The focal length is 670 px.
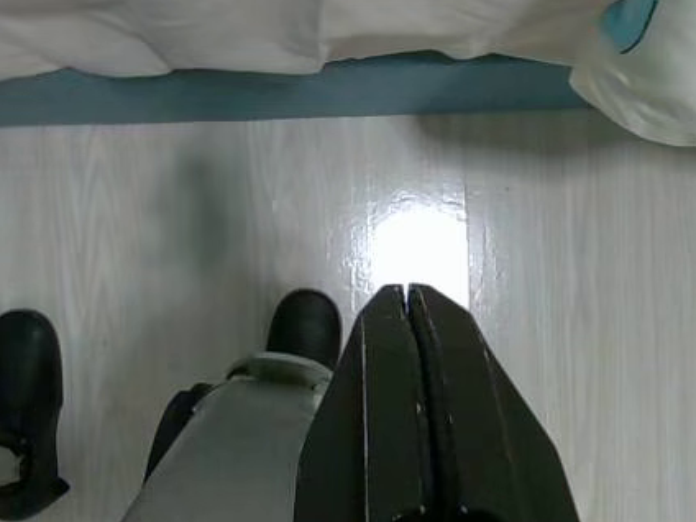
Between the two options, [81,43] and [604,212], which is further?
[604,212]

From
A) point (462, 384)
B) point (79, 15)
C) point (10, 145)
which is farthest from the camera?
point (10, 145)

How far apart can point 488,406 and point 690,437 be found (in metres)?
0.70

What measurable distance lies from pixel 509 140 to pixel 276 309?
28.2 centimetres

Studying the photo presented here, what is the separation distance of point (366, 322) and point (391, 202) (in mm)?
555

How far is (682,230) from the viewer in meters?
0.66

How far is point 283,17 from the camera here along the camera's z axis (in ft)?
1.02

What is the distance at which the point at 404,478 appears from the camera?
0.229ft

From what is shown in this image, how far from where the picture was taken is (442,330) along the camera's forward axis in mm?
90

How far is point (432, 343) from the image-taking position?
0.286ft

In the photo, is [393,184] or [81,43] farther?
[393,184]

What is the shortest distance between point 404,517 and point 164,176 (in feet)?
2.00

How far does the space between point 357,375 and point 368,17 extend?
268mm

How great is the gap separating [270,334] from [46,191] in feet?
0.85

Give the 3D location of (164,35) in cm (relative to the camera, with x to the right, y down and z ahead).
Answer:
(-9.8, -12.1, 34.9)

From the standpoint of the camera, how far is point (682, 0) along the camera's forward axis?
23.7 cm

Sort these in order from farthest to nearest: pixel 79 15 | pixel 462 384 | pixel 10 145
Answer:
pixel 10 145, pixel 79 15, pixel 462 384

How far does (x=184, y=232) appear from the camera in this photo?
0.64 m

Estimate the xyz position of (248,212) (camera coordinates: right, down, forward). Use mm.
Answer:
(-95, -47, 642)

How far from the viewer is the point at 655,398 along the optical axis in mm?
670

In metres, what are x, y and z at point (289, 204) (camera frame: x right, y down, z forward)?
(-0.055, -0.055, 0.642)

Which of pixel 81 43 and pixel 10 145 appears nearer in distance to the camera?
pixel 81 43

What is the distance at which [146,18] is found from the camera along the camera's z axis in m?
0.33
